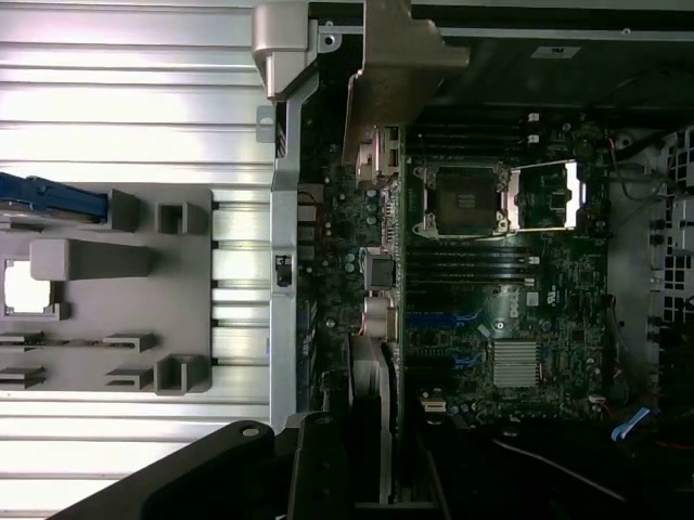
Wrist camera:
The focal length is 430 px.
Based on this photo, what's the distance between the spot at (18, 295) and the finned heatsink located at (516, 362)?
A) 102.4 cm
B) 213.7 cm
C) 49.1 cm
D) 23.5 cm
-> C) 49.1 cm
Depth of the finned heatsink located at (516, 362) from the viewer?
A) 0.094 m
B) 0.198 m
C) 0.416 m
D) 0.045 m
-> C) 0.416 m
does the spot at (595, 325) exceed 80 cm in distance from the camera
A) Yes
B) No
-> B) No
